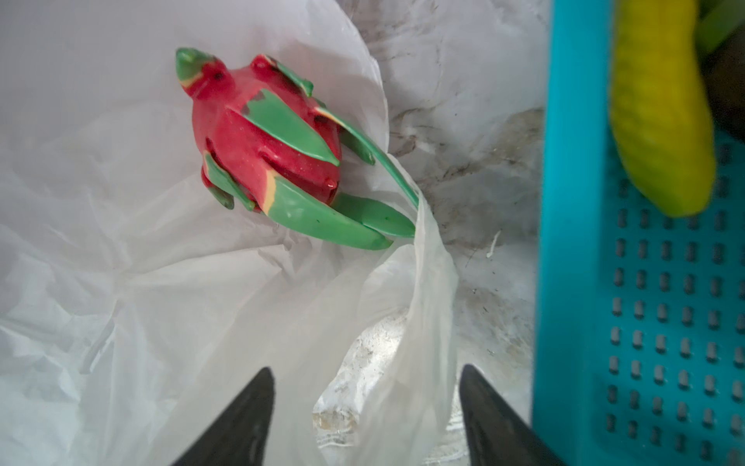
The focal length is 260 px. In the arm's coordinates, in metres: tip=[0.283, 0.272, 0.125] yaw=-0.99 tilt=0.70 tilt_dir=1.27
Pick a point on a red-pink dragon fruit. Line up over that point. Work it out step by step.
Red-pink dragon fruit: at (259, 133)
Spot straight below the gripper: (433, 312)
Error right in the picture ≈ -0.078 m
Error up in the picture ≈ 0.107 m
Picture right, in the arm's axes = (cos(yaw), sin(yaw)) = (cos(-0.99), sin(-0.99)) = (0.549, -0.836)
Picture up, in the arm's axes = (-sin(yaw), cos(yaw)) = (0.836, 0.549)
Move = error right × picture right + error up × picture up = -0.078 × (0.549, -0.836) + 0.107 × (0.836, 0.549) = (0.047, 0.124) m
New position = tip + move = (0.283, 0.272) + (0.047, 0.124) = (0.330, 0.396) m
Length of the move = √(0.047² + 0.124²) = 0.133 m
Lined up before moving (within 0.02 m)? 0.133 ≥ 0.02, so no
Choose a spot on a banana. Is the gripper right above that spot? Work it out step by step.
Banana: at (660, 121)
Spot straight below the gripper: (433, 312)
Error right in the picture ≈ 0.109 m
Error up in the picture ≈ 0.097 m
Picture right, in the arm's axes = (cos(yaw), sin(yaw)) = (cos(-0.99), sin(-0.99)) = (0.549, -0.836)
Picture up, in the arm's axes = (-sin(yaw), cos(yaw)) = (0.836, 0.549)
Move = error right × picture right + error up × picture up = 0.109 × (0.549, -0.836) + 0.097 × (0.836, 0.549) = (0.141, -0.038) m
New position = tip + move = (0.283, 0.272) + (0.141, -0.038) = (0.424, 0.234) m
Length of the move = √(0.141² + (-0.038)²) = 0.146 m
Lined up (within 0.02 m)? 0.146 ≥ 0.02, so no
